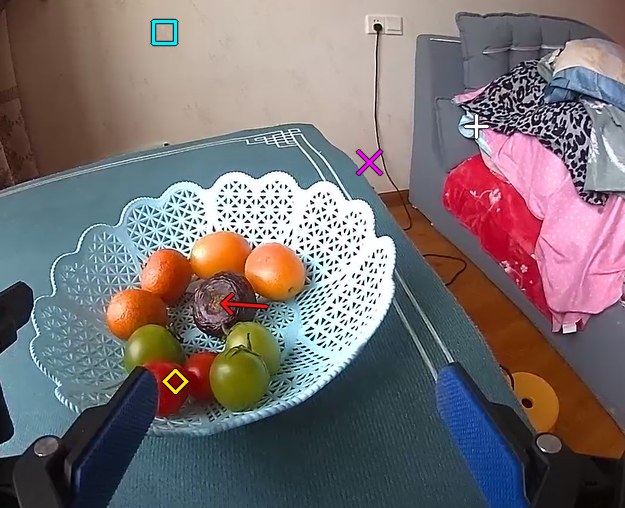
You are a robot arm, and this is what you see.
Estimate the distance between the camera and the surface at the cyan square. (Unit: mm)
1138 millimetres
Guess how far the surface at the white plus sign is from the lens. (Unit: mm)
1318 millimetres
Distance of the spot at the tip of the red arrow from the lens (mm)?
209 millimetres
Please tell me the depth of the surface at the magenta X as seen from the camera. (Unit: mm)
1721 millimetres
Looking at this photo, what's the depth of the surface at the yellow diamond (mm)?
156 millimetres
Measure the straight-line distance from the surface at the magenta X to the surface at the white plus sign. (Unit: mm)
569 millimetres
